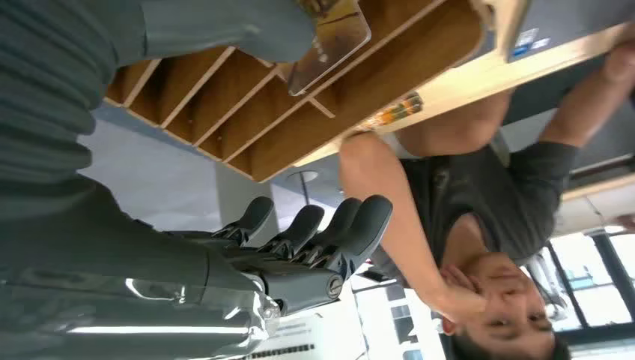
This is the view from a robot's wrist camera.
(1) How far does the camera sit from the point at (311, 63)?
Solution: 0.167 metres.
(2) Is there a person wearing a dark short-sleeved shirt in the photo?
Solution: Yes, a person in a dark short-sleeved shirt is in view.
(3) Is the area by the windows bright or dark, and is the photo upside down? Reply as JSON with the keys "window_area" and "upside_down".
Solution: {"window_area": "bright", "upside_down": true}
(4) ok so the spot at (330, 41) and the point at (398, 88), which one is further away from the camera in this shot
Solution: The point at (398, 88).
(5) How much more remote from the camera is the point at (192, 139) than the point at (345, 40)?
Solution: 0.099 metres.
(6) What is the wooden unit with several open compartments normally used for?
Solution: It is normally used for storing and sorting items in separate compartments.
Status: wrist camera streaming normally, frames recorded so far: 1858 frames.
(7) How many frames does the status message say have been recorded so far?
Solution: 1858 frames
